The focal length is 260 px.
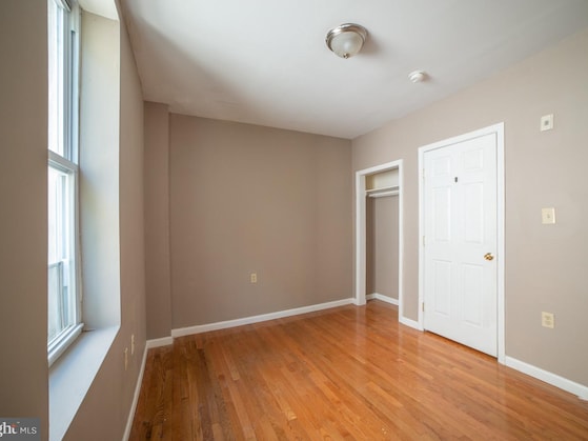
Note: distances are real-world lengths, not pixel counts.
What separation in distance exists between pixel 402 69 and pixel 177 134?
8.28ft

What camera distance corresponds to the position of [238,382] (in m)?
2.17

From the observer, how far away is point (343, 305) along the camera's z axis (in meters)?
4.07

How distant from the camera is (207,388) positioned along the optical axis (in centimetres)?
210

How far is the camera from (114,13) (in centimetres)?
149

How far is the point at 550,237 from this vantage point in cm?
196

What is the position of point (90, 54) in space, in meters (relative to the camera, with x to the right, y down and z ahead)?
(-1.10, -0.91, 1.48)

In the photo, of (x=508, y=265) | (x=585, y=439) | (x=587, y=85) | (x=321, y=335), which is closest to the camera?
(x=585, y=439)

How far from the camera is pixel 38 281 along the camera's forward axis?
2.26 ft

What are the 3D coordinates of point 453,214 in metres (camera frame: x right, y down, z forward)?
(1.71, -0.07, 2.69)

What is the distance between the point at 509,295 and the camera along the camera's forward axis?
7.25 feet

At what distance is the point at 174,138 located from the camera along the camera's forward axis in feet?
10.3

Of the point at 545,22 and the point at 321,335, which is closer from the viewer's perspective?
the point at 545,22

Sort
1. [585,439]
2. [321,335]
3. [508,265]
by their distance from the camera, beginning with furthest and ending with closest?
[321,335] → [508,265] → [585,439]

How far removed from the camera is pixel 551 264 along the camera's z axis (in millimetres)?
1954

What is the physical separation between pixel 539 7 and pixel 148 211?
3.60m

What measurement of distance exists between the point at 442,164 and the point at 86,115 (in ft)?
10.0

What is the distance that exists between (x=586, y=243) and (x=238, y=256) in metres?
3.28

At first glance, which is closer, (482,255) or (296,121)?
(482,255)

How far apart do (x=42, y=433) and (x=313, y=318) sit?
314 centimetres

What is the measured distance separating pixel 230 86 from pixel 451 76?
6.82 feet

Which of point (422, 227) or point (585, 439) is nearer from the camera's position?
point (585, 439)

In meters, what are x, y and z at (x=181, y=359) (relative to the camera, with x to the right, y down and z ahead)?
(-1.07, 1.34, 2.57)
